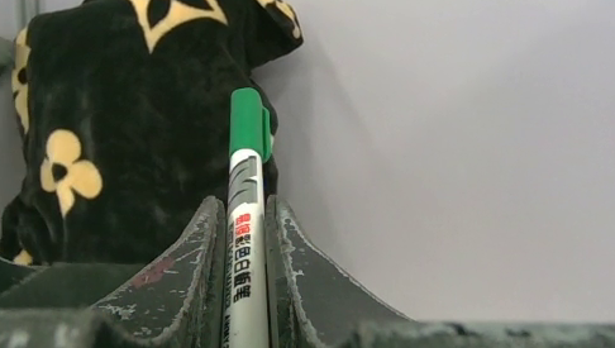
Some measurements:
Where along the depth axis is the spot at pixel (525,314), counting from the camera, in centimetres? 74.6 cm
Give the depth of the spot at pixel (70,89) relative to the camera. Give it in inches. 24.4 in
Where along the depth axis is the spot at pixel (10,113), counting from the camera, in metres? 0.807 m
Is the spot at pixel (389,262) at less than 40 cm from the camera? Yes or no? no
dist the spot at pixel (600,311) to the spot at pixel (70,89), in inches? 27.7 in
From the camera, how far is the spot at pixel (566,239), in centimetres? 71.0 cm
